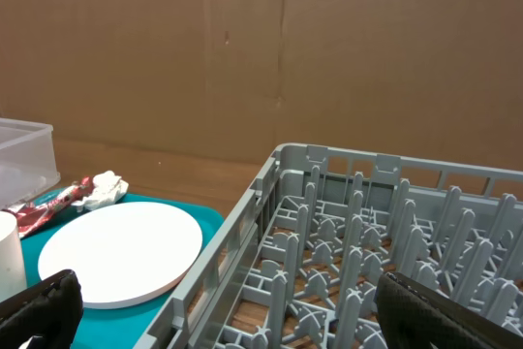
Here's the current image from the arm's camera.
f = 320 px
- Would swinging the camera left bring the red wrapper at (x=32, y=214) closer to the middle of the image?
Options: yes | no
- yes
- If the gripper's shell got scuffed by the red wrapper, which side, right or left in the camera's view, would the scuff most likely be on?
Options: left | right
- left
